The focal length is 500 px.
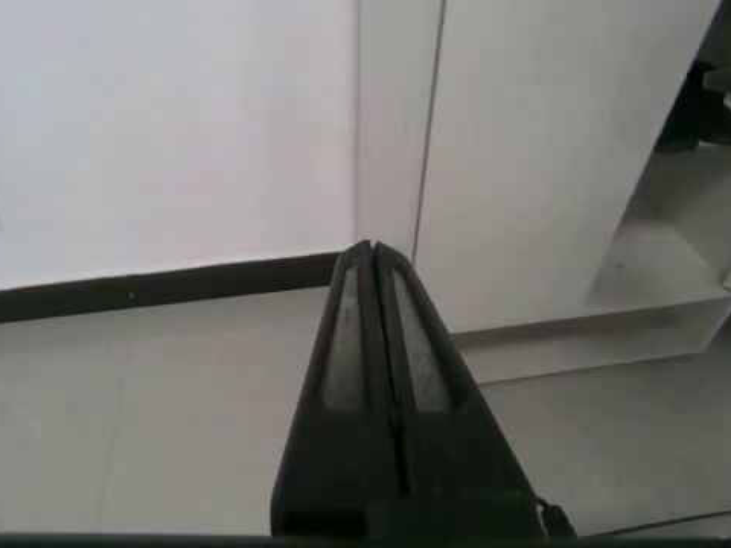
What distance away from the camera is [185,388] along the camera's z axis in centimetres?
70.0

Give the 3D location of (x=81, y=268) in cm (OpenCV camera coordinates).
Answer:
(-42.7, -0.8, 72.3)

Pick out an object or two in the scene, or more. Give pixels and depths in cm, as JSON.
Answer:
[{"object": "floor", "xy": [151, 428], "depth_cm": 65.7}]

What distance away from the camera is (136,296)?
0.764 m

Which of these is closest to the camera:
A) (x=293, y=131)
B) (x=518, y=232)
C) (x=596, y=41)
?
(x=596, y=41)

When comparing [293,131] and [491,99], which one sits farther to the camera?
[293,131]

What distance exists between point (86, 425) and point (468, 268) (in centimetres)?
54.4

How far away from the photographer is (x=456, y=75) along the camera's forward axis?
1.354 feet

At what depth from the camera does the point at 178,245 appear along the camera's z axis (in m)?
0.741

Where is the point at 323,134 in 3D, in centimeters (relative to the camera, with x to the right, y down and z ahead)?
(-5.9, -19.3, 69.3)

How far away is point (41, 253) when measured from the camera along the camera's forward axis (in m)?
0.695

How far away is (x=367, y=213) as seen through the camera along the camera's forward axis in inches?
27.13

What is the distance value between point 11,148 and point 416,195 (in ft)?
1.691

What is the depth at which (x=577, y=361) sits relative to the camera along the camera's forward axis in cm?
77.5

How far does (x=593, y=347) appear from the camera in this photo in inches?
31.09

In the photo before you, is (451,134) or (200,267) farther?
(200,267)

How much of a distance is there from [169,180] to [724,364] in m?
0.873

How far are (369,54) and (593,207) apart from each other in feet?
0.992
